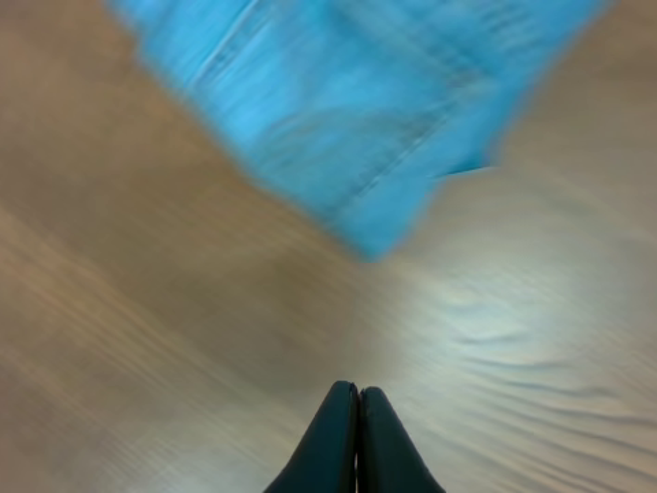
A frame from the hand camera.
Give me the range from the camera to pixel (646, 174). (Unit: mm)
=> 269
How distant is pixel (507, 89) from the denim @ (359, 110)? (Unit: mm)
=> 95
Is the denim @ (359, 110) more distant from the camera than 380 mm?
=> no
